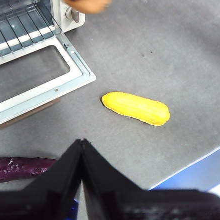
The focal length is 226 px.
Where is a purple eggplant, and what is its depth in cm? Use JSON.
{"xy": [15, 169], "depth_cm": 38.1}
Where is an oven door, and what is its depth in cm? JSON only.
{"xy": [12, 78], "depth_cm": 51.6}
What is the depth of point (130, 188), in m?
0.08
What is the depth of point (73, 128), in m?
0.46
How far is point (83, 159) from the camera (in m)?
0.11
